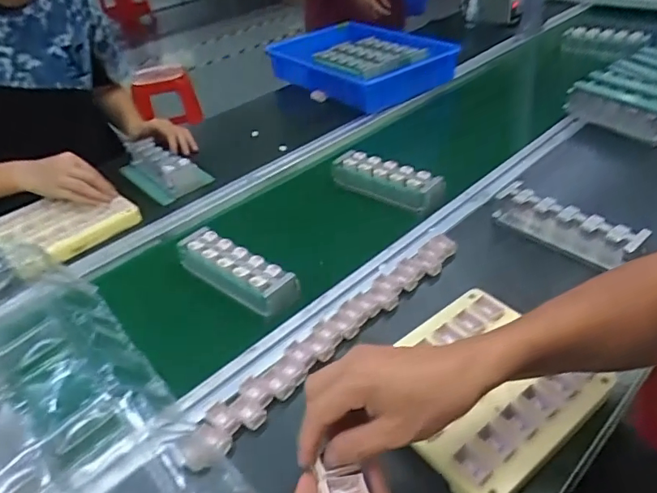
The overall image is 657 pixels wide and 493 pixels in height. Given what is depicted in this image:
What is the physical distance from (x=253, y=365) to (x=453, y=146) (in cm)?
94.0

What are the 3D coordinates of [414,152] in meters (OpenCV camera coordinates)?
(0.211, -0.230, 1.252)

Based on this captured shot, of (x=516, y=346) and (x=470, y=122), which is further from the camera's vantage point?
(x=470, y=122)

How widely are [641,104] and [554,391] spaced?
672 millimetres

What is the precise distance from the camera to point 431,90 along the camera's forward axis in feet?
3.91

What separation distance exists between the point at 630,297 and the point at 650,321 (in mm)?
22

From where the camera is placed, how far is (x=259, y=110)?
1.20 m

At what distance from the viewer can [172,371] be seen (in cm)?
79.1

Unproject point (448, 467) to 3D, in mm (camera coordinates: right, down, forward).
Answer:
(106, 194, 451)

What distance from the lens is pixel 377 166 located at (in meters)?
0.86

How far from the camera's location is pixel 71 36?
3.459 feet

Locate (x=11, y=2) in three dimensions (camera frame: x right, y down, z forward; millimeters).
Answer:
(-592, -455, 959)

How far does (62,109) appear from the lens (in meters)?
1.06

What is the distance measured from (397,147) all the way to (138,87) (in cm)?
176.5

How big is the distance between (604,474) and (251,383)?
374 mm

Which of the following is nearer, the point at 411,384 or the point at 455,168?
the point at 411,384

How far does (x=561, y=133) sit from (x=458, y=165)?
1.363 feet

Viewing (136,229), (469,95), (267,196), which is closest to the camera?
(136,229)

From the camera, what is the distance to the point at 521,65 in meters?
1.41

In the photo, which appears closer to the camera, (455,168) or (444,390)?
(444,390)

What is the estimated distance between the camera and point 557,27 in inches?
57.05

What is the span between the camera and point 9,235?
31.50 inches

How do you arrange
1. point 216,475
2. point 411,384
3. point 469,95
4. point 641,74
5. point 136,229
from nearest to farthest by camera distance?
1. point 216,475
2. point 411,384
3. point 136,229
4. point 641,74
5. point 469,95
